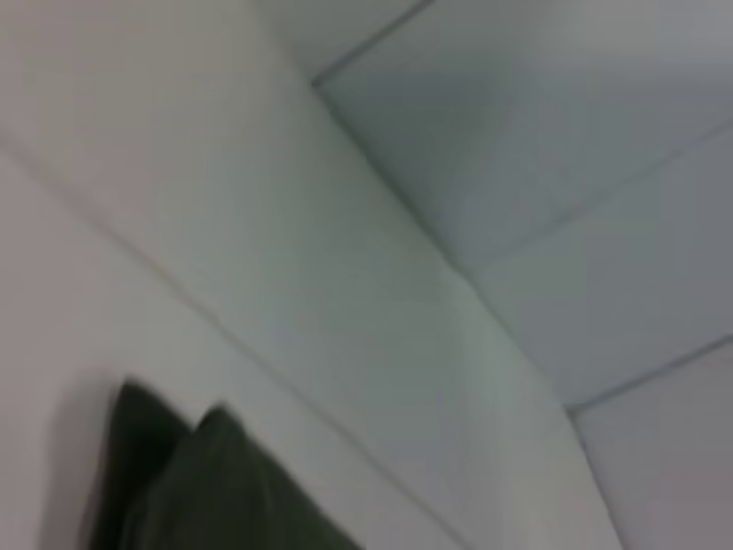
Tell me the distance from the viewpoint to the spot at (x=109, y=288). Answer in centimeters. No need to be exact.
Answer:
30 centimeters
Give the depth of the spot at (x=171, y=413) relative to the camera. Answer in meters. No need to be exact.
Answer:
0.27 meters
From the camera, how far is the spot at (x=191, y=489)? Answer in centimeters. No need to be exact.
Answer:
24 centimeters
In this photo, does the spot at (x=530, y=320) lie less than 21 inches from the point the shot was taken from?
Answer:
No
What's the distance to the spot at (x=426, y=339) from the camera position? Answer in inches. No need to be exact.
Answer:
27 inches
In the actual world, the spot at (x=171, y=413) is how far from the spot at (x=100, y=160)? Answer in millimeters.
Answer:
145 millimeters
